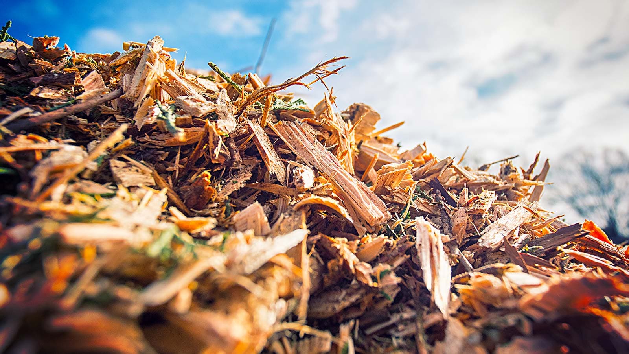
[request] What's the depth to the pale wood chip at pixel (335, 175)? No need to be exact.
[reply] The pale wood chip at pixel (335, 175) sits about 23 cm away.
